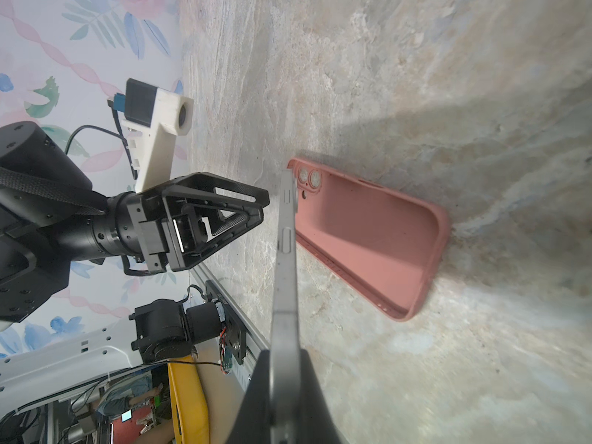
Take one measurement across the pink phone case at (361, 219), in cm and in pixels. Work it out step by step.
Actual size ≈ 7.5 cm
Endpoints: (340, 278), (374, 183)
Size in the image = √((374 - 340)² + (278 - 183)²) = 101 px
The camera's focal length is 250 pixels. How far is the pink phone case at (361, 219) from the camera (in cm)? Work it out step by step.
Depth = focal length · actual size / size in the image = 250 · 7.5 / 101 = 18.6 cm
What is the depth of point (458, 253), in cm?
13.3
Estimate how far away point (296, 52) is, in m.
0.231
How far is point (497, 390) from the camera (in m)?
0.124
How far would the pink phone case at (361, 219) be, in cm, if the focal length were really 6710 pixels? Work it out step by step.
Depth = focal length · actual size / size in the image = 6710 · 7.5 / 101 = 498.3 cm
